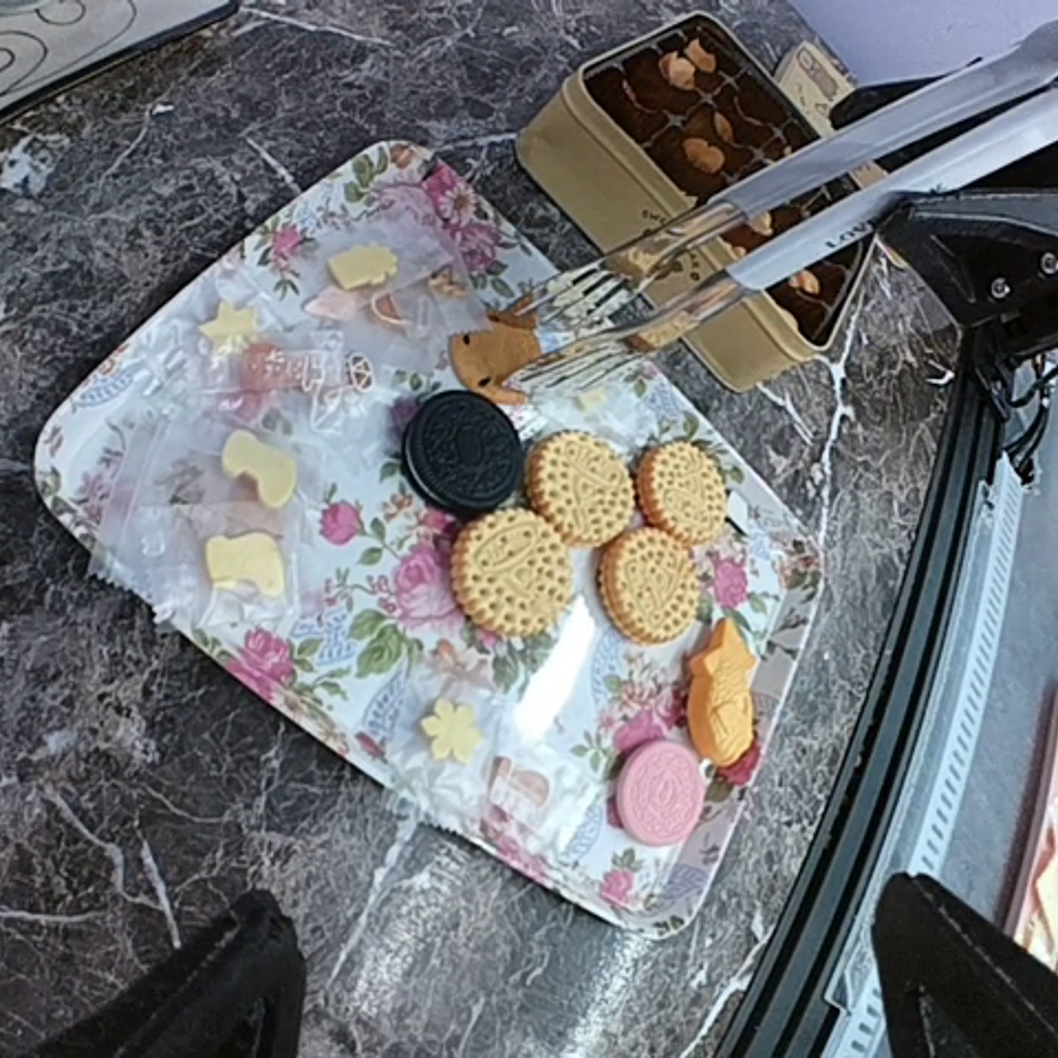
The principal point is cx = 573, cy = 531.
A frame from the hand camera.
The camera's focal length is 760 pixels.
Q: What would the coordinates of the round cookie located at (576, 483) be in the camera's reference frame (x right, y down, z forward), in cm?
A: (0.1, -1.9, 29.7)
